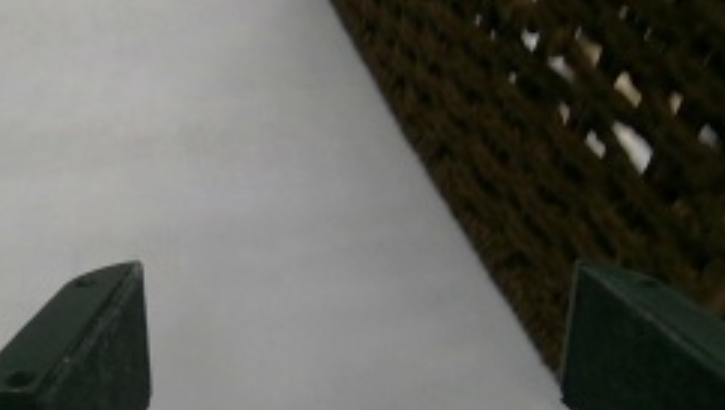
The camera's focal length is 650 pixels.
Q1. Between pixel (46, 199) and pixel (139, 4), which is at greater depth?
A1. I'd go with pixel (139, 4).

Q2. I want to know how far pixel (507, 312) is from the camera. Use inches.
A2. 8.0 inches.

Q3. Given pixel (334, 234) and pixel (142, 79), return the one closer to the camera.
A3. I'd say pixel (334, 234).

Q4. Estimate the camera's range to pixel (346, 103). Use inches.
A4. I'd estimate 10.4 inches.

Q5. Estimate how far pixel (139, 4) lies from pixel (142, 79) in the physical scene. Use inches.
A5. Roughly 2.2 inches in a straight line.

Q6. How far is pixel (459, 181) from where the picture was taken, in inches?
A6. I'd say 8.7 inches.

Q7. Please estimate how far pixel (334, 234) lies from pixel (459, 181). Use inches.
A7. ~1.8 inches

